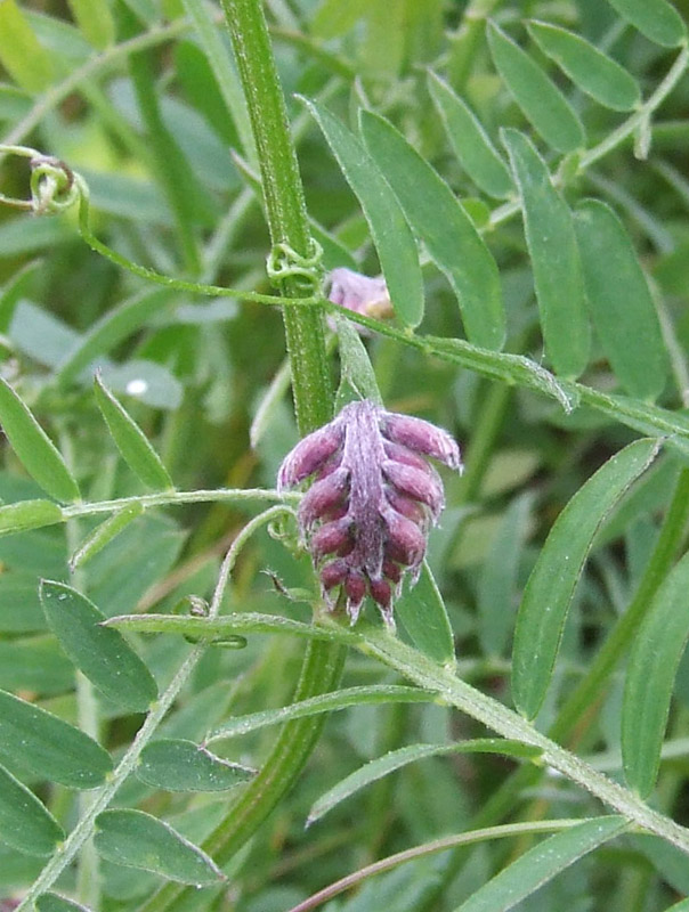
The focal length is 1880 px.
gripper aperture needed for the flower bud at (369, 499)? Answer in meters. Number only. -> 0.012
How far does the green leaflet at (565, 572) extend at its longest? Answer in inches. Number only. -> 0.9
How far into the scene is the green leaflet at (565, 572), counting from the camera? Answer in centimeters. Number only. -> 14.4
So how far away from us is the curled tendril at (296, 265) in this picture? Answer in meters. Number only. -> 0.142
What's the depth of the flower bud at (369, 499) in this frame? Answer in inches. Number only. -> 5.2
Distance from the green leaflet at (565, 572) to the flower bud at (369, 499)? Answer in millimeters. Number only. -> 20
